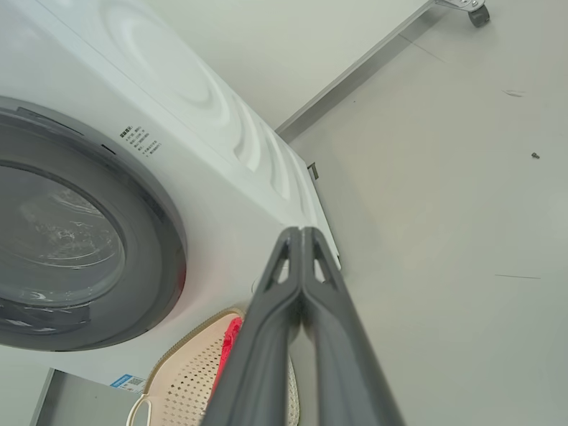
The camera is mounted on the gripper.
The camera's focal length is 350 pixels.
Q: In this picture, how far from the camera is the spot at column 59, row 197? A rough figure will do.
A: 50 cm
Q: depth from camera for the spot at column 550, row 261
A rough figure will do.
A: 45 cm
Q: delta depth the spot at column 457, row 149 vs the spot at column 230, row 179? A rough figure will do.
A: 17 cm
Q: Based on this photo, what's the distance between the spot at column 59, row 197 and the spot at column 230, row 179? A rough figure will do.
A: 24 cm
